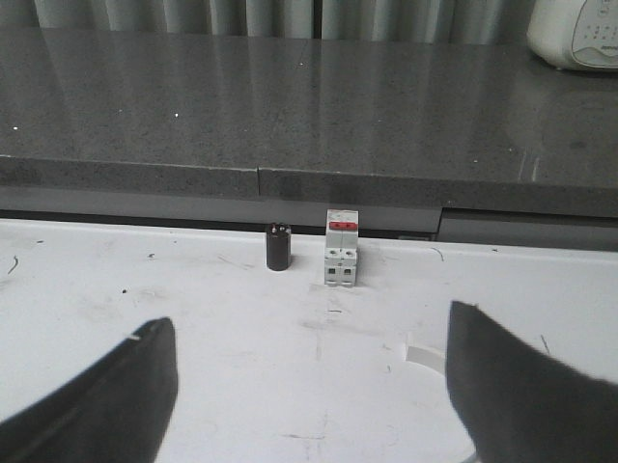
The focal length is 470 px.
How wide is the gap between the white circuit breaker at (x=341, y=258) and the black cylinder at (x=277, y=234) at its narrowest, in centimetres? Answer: 4.1
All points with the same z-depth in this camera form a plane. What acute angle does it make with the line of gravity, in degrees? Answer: 36
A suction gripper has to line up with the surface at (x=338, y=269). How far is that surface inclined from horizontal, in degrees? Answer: 89
